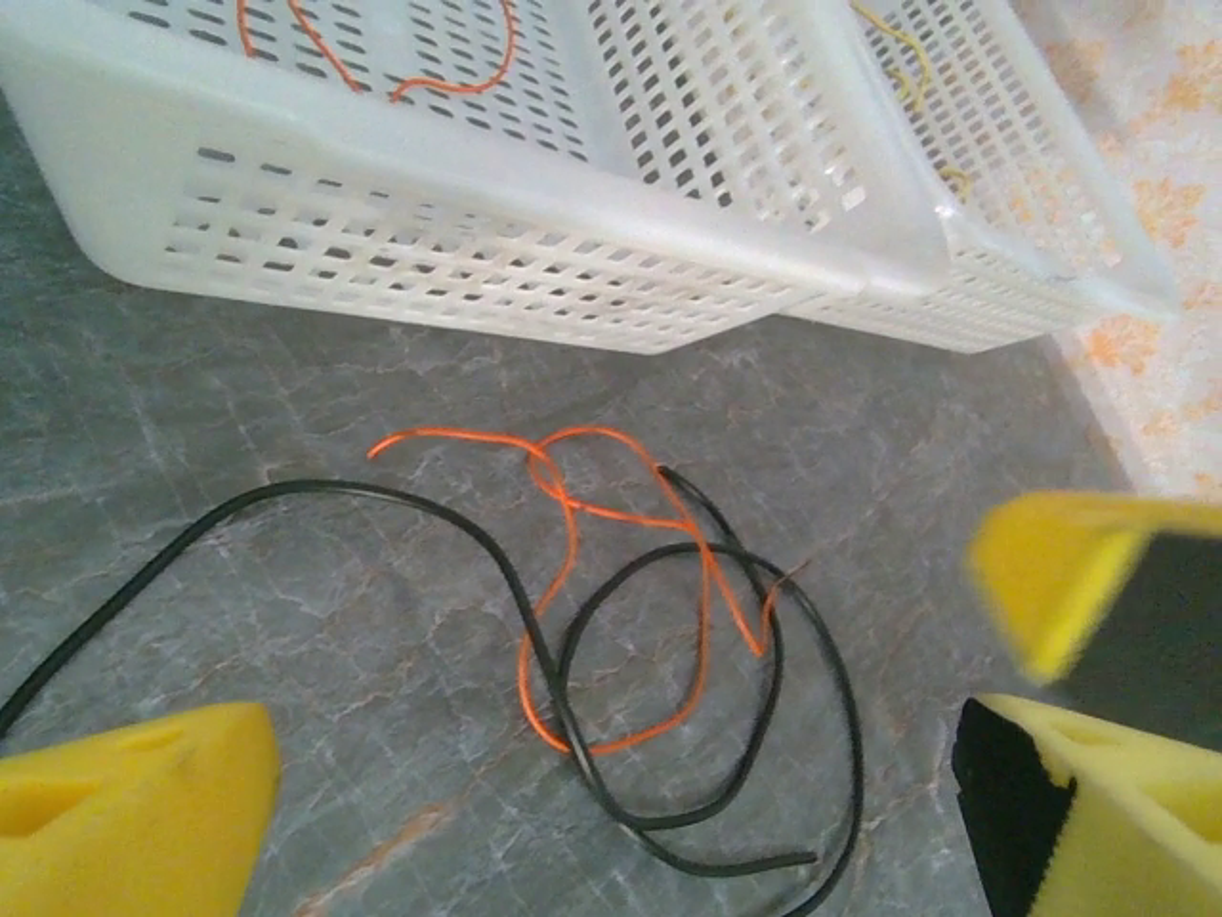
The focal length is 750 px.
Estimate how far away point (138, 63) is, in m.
0.100
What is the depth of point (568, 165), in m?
0.144
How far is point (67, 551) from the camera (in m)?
0.162
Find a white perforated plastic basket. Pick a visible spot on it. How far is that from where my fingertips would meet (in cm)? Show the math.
Where the fingertips would meet: at (611, 738), depth ≈ 9.4 cm
White perforated plastic basket: at (673, 228), depth ≈ 15.4 cm
Forward = object depth − fingertip depth = 15.4 − 9.4 = 6.0 cm
Right of the fingertips ≈ 1.3 cm
Down from the fingertips ≈ -8.2 cm
Total distance = √(forward² + right² + down²) = √(6.0² + 1.3² + (-8.2)²) = 10.2 cm
